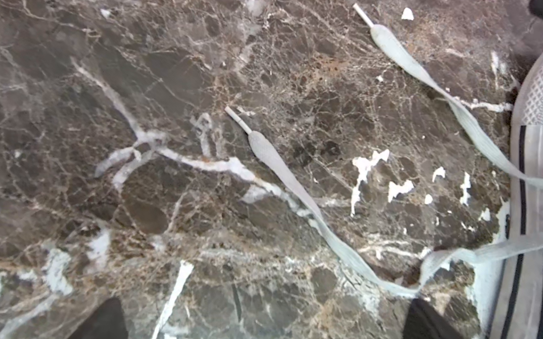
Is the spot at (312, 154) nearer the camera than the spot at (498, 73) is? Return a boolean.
true

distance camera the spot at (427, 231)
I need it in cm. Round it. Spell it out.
twenty-two centimetres

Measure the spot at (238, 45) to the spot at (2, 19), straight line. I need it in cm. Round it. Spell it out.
eleven centimetres

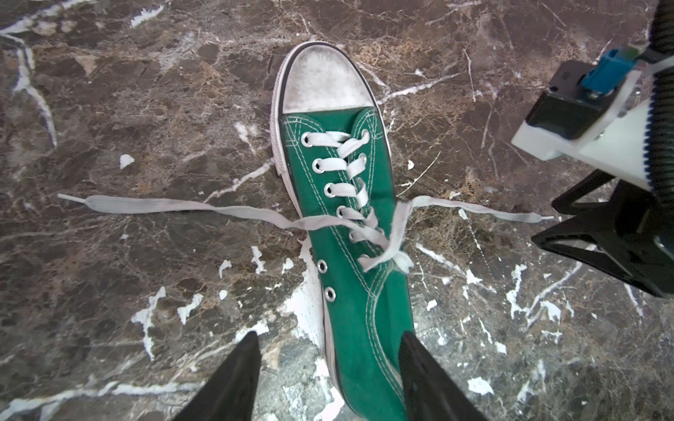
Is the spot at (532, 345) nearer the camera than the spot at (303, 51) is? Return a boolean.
false

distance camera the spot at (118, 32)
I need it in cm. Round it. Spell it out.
eighteen centimetres

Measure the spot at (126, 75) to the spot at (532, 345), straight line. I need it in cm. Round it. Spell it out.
forty-two centimetres

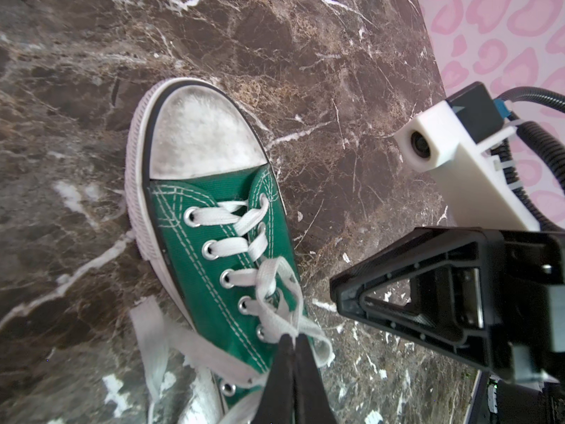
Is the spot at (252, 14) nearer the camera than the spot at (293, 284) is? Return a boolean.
false

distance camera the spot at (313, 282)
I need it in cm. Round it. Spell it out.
twenty-one centimetres

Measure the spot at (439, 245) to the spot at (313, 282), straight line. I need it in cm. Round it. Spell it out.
eleven centimetres

